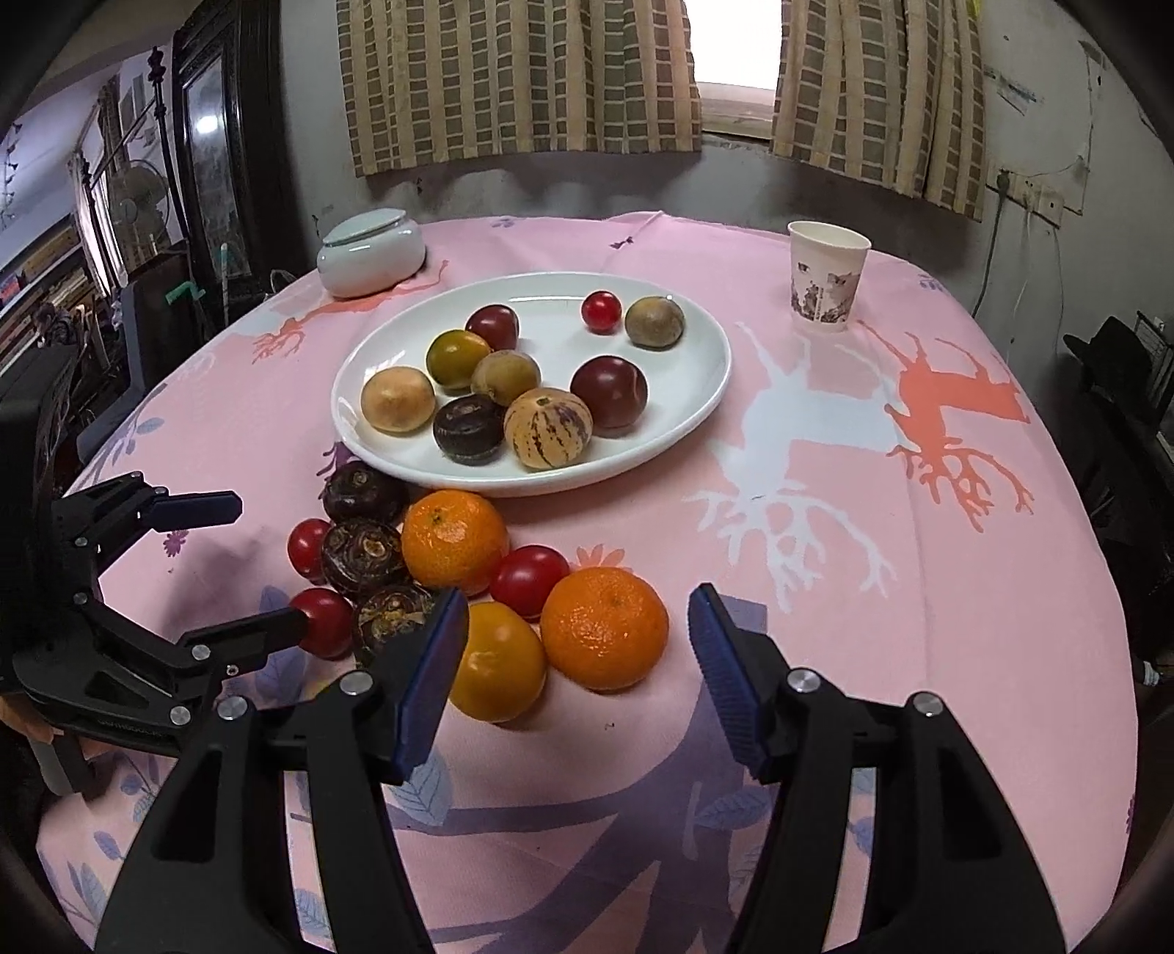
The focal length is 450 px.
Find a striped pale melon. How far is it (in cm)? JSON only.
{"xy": [548, 422], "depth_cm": 20.3}
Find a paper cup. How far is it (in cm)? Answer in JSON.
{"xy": [829, 256], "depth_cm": 27.8}
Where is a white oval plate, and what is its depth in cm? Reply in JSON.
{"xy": [687, 376], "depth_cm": 27.9}
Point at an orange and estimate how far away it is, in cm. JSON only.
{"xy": [605, 624], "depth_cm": 14.2}
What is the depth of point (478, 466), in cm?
23.2
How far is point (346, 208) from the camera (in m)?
1.110
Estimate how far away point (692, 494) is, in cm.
22.0
